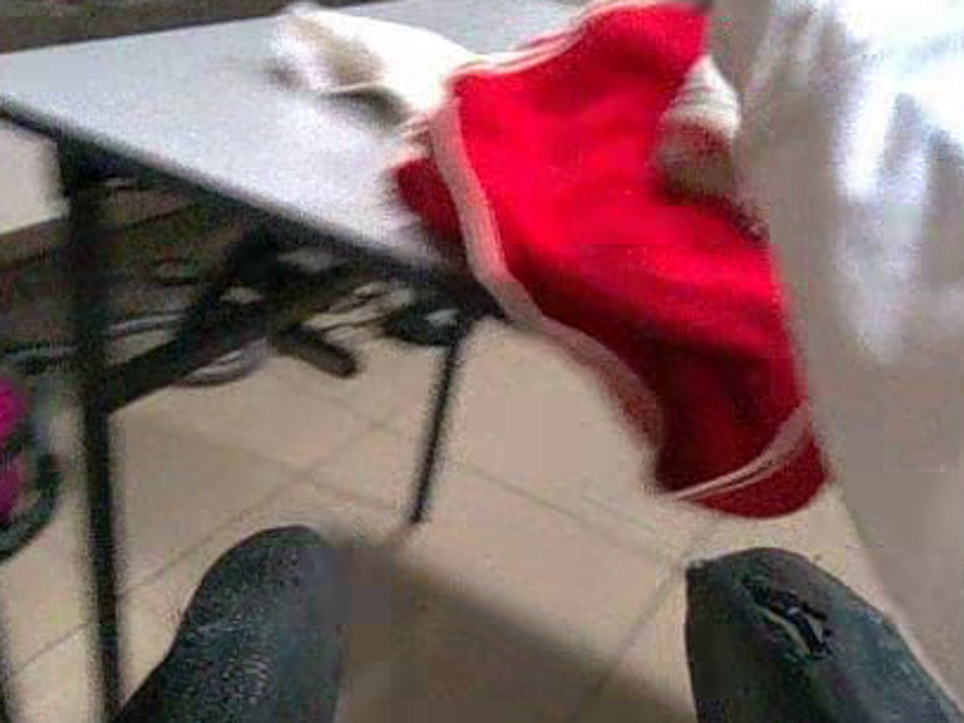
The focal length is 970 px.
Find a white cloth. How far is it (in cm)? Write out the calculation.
Position in the image: (330, 53)
Opposite edges: (361, 90), (380, 22)
Size in the image = sqrt((380 - 361)^2 + (90 - 22)^2) = 71 px
Actual size: about 4.8 cm
Distance = focal length * actual size / size in the image = 970 * 4.8 / 71 = 65.6 cm
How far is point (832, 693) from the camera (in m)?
0.070
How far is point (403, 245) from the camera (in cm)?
47.1
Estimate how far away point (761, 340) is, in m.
0.370
